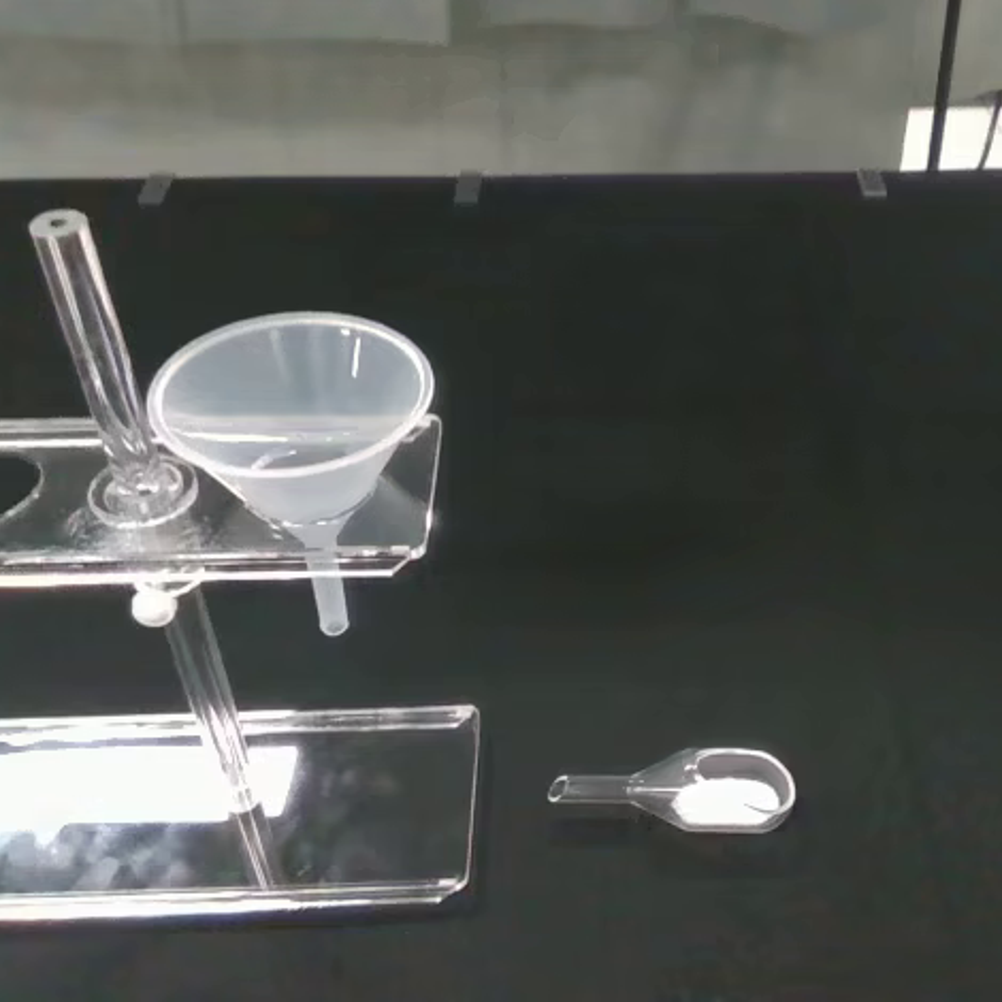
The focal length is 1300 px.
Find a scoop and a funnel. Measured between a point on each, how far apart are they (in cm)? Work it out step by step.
Scoop: pixel (721, 789), depth: about 56.9 cm
Funnel: pixel (291, 406), depth: about 46.4 cm
Difference in the image plane: about 22.6 cm
Depth difference = 56.9 - 46.4 = 10.5 cm
Distance = sqrt(difference in the image plane^2 + depth difference^2) = sqrt(22.6^2 + 10.5^2) = 24.9 cm
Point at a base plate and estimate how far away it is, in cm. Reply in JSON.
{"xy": [97, 821], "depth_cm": 55.7}
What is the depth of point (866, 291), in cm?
89.2
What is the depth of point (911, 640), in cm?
64.6
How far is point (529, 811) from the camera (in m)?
0.57
